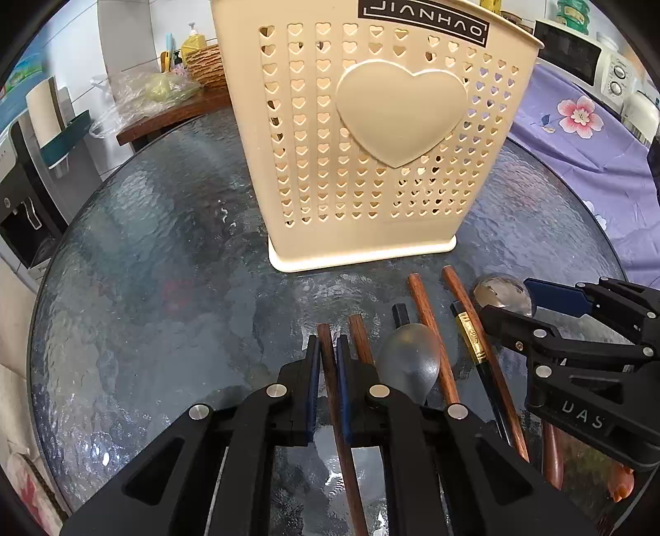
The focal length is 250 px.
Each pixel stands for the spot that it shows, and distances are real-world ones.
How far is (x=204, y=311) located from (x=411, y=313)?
0.416 ft

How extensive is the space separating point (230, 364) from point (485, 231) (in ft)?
0.713

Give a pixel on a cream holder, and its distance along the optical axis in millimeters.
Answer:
(371, 144), 94 millimeters

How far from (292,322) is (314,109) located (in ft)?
0.358

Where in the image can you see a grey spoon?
[408, 358]

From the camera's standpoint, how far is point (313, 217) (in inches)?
5.06

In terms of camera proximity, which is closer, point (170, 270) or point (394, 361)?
point (394, 361)

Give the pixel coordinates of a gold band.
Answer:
(470, 334)

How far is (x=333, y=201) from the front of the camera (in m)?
0.122

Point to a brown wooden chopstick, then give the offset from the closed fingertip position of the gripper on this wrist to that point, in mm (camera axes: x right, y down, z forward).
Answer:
(330, 371), offset (0, 11, -13)

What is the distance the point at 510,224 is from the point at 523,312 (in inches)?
4.40

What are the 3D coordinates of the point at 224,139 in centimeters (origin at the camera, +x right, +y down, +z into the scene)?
(-14.3, -18.7, 28.6)

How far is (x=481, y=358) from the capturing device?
0.121 metres

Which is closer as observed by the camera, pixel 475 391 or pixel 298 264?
pixel 475 391

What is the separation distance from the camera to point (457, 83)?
70 millimetres

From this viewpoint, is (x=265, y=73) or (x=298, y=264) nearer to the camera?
(x=265, y=73)

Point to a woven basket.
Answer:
(206, 65)

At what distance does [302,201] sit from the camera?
0.119 metres

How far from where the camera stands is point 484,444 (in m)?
0.048

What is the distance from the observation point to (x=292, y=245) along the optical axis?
0.476ft

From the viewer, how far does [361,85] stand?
0.233ft

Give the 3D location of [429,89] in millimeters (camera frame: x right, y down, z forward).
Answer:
(39, -73, 73)

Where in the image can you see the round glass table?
[164,289]
